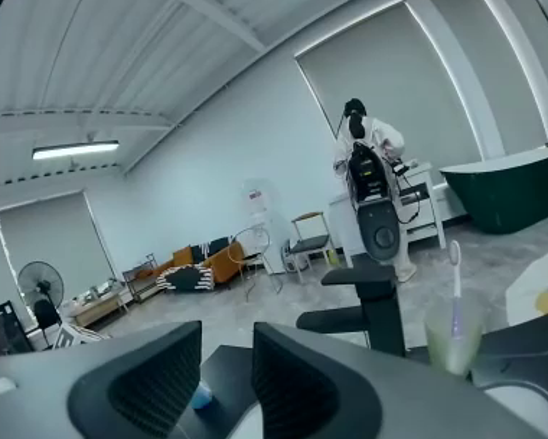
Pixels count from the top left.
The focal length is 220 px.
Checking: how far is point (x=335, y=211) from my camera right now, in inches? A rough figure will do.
87

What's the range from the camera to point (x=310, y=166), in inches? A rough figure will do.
109

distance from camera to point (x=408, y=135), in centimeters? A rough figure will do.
234

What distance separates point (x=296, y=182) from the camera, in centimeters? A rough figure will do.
289

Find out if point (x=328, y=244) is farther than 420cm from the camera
No

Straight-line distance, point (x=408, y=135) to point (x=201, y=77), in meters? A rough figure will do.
2.75

